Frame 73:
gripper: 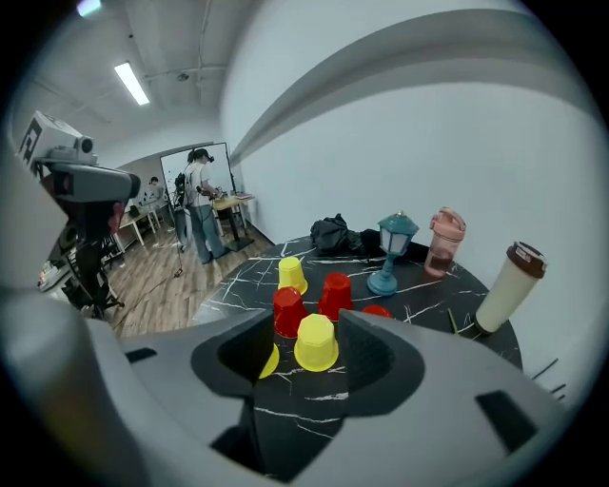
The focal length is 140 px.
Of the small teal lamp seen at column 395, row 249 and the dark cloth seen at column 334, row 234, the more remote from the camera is the dark cloth.
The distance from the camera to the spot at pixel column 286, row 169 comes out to 1143 millimetres.
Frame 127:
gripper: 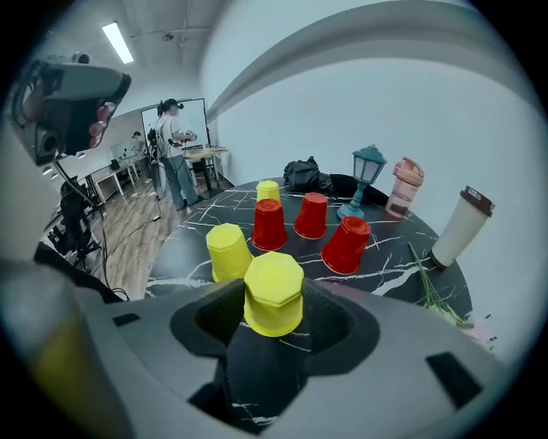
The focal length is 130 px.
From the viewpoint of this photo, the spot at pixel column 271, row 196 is 297 millimetres away.
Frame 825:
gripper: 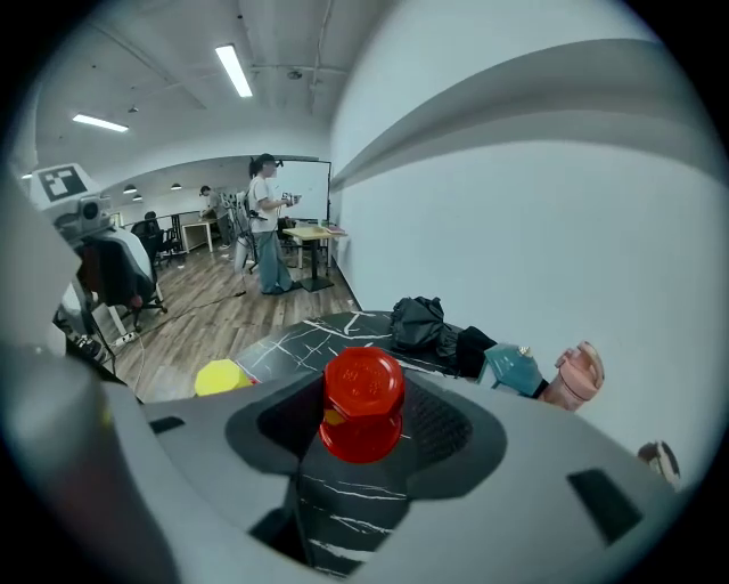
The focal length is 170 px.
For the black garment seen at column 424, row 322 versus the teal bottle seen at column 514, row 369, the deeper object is the black garment.
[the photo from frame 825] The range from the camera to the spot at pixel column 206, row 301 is 1585 millimetres.
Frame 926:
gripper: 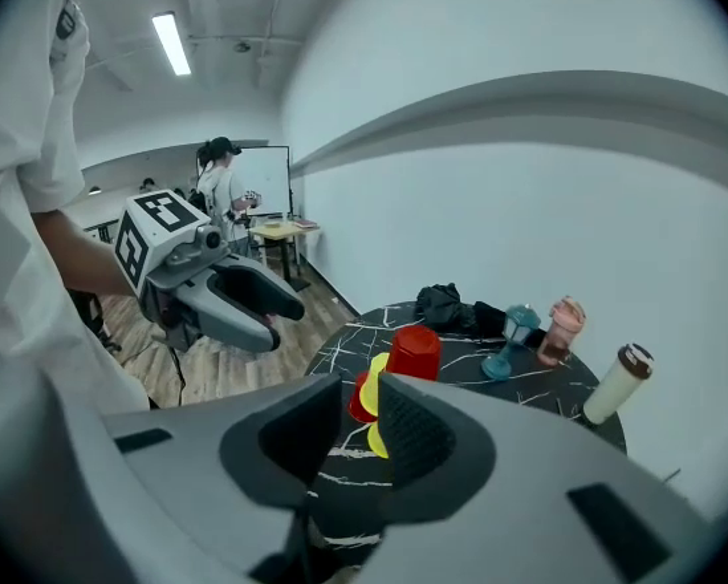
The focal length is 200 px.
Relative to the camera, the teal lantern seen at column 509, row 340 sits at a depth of 379 millimetres.
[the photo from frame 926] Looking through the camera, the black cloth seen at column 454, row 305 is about 592 millimetres away.
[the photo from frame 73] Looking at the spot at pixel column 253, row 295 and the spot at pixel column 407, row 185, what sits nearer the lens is the spot at pixel column 253, row 295.
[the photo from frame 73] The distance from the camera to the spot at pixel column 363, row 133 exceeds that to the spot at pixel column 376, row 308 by 329 millimetres.
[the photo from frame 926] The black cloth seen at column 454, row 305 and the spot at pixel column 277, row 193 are 2637 millimetres apart.
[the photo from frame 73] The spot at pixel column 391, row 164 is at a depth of 481 millimetres.
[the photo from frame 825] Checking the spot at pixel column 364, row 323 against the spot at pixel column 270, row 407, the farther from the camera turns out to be the spot at pixel column 364, row 323.
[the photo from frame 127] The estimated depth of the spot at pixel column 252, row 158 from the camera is 1381 millimetres.
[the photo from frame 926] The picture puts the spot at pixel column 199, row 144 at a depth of 2283 millimetres.
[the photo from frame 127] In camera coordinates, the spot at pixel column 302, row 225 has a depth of 264 millimetres.
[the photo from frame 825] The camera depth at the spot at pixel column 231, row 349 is 1112 millimetres.
